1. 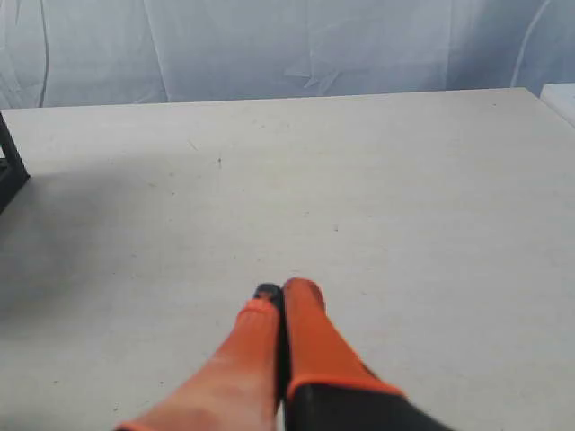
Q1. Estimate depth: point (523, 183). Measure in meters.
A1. It's roughly 0.453 m from the lens.

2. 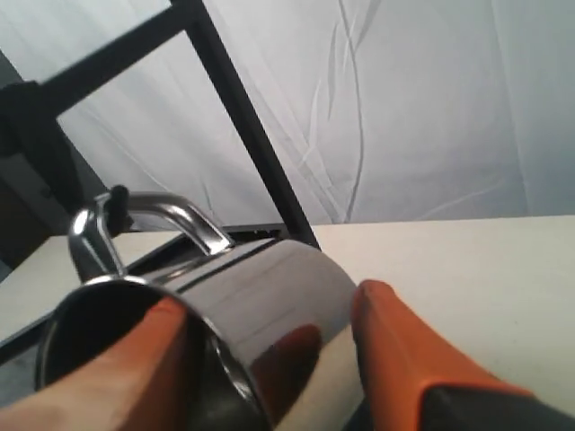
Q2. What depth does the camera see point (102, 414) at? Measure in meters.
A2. About 0.061 m from the camera.

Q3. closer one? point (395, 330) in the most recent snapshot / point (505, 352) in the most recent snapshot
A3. point (395, 330) in the most recent snapshot

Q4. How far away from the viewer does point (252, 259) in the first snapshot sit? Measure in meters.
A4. Looks like 0.382 m.

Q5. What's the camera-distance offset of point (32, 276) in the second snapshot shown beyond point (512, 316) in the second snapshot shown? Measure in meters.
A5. 0.457 m, approximately.

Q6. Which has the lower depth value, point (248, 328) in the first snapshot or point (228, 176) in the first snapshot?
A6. Point (248, 328) in the first snapshot, it seems.

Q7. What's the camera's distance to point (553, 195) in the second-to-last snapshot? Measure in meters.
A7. Depth: 0.436 m.

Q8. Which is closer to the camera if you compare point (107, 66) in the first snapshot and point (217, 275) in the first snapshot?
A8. It looks like point (217, 275) in the first snapshot is nearer.

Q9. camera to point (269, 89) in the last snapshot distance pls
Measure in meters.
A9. I'd estimate 0.582 m.

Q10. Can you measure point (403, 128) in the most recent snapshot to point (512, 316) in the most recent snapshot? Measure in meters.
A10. It comes to 0.254 m.

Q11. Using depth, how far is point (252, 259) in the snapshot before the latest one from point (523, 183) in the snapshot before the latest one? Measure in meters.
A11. They're about 0.287 m apart.

